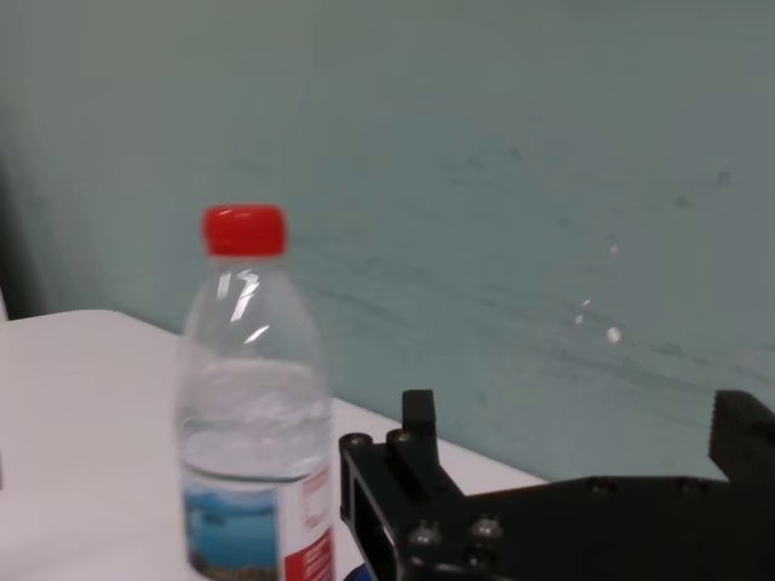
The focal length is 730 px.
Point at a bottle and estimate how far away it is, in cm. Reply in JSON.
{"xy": [254, 400], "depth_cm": 28.3}
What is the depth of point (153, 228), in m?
0.903
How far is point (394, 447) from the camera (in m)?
0.140
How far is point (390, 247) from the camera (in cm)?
62.1
